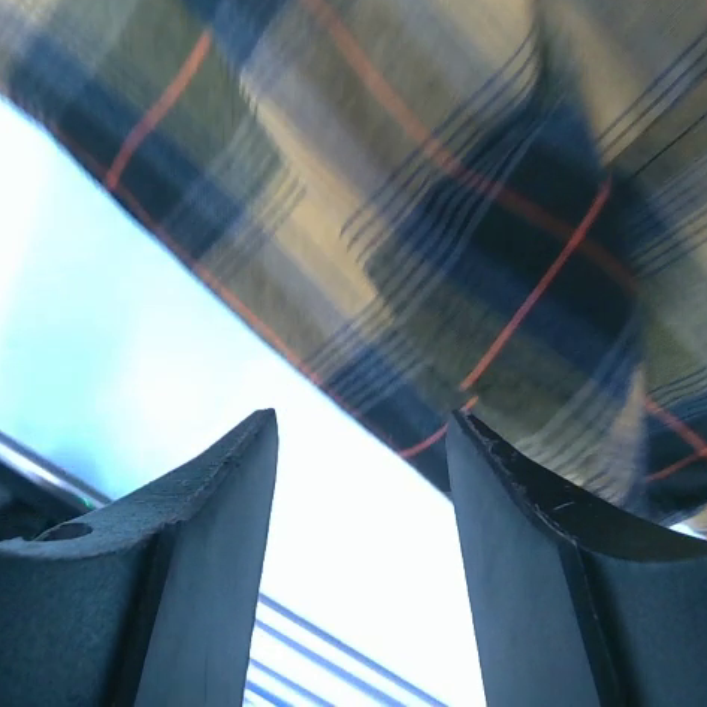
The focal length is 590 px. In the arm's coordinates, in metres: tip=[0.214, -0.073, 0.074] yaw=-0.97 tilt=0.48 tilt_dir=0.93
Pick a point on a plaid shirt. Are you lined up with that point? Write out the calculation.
Plaid shirt: at (535, 210)
Going straight down, the gripper lands at: (386, 335)
Error right in the image ≈ 0.041 m
Error up in the image ≈ 0.046 m
Image right, in the arm's axes = (cos(yaw), sin(yaw)) = (cos(-0.97), sin(-0.97)) = (0.565, -0.825)
Image up, in the arm's axes = (-sin(yaw), cos(yaw)) = (0.825, 0.565)
Move = error right * image right + error up * image up = 0.041 * (0.565, -0.825) + 0.046 * (0.825, 0.565) = (0.061, -0.008) m
New position = tip + move = (0.214, -0.073) + (0.061, -0.008) = (0.275, -0.081) m
Distance to move = sqrt(0.061^2 + (-0.008)^2) = 0.062 m
Lined up (within 0.02 m)? 0.062 >= 0.02, so no
